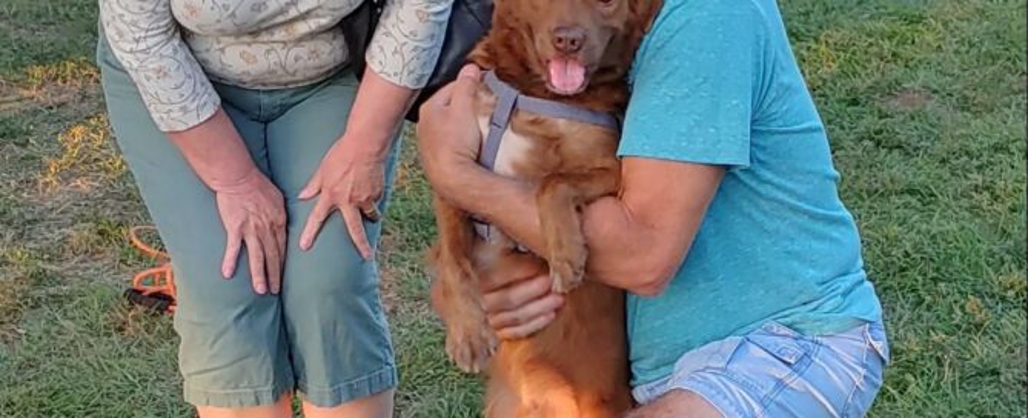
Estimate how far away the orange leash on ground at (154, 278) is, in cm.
473.8
